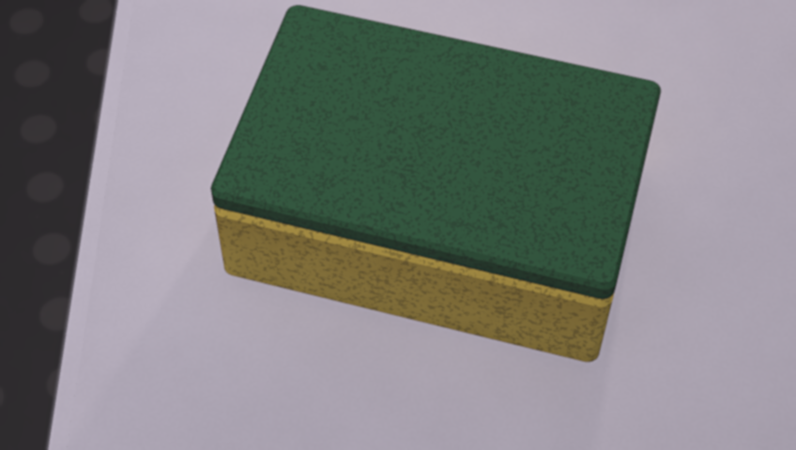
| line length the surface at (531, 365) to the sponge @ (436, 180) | 48 millimeters. |
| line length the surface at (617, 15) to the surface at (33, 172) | 645 millimeters. |
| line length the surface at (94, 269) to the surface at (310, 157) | 62 millimeters. |
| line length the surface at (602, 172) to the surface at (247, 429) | 94 millimeters. |
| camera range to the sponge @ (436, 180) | 313 millimeters. |
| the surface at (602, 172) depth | 315 millimeters. |
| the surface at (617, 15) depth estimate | 385 millimeters. |
